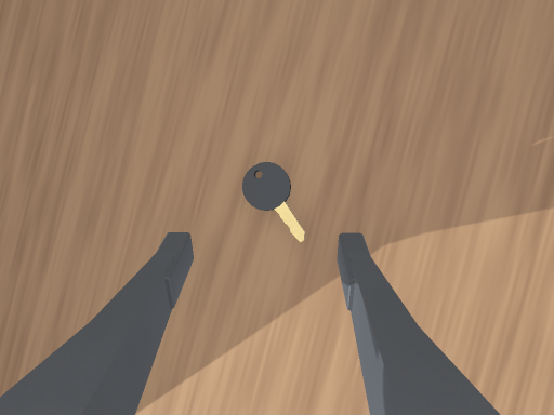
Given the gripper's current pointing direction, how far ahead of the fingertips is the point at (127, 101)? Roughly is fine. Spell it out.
Two inches.
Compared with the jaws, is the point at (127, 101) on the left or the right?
Left.
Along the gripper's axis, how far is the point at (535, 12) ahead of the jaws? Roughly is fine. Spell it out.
Two inches.
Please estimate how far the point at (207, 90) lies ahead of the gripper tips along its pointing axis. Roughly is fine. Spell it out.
Two inches.
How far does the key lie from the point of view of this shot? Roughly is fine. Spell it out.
Seven inches.
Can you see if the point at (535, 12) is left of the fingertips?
No.
